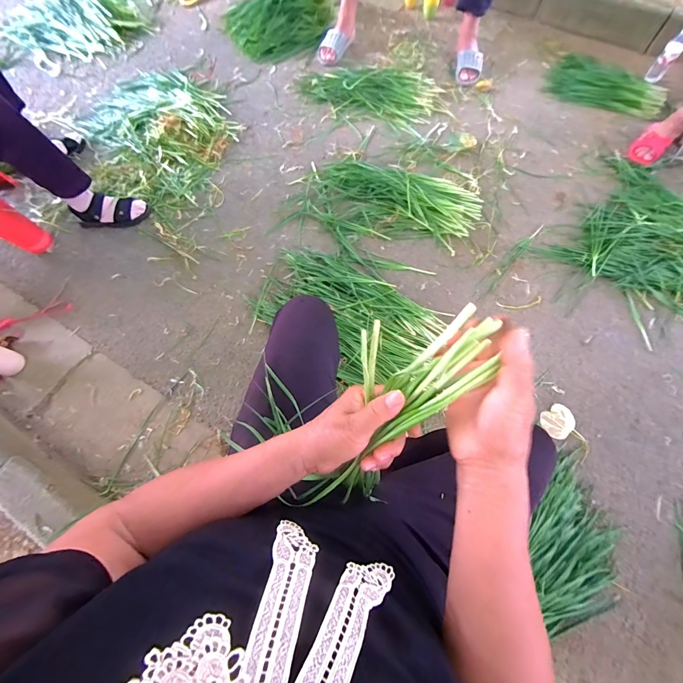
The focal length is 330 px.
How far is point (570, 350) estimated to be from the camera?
0.925 metres

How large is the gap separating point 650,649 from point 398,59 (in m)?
2.056

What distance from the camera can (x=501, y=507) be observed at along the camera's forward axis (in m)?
0.258

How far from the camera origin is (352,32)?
1.401 metres

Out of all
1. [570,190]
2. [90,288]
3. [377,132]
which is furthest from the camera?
[377,132]

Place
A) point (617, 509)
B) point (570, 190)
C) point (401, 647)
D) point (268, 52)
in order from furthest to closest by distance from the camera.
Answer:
1. point (268, 52)
2. point (570, 190)
3. point (617, 509)
4. point (401, 647)

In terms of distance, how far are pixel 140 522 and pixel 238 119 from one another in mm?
1430

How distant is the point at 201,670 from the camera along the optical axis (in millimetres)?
175

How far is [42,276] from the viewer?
3.391ft

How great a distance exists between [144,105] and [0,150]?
0.656 m

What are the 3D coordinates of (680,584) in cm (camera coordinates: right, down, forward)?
(76.3, 54.7, 73.4)

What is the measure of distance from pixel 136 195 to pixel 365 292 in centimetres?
84.6

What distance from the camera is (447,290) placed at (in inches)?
39.86

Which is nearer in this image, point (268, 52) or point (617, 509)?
point (617, 509)

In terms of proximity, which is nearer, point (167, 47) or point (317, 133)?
point (317, 133)

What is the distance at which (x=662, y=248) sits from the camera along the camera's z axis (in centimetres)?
99.4

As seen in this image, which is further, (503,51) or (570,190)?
(503,51)

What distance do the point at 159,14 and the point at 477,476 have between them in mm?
2322

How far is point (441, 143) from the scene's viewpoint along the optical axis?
3.943 feet

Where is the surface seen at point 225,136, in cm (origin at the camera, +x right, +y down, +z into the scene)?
(-43.7, -77.1, 122.6)

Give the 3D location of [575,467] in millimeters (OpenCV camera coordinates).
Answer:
(579, 313, 808)

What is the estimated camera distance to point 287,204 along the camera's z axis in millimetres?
1115

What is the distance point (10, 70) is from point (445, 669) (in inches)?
90.86
